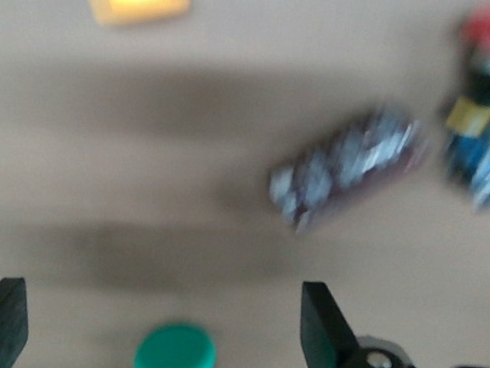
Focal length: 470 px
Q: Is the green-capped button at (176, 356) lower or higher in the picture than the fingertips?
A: lower
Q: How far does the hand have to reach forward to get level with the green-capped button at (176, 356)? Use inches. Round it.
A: approximately 2 inches
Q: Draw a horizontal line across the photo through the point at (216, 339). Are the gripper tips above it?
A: yes
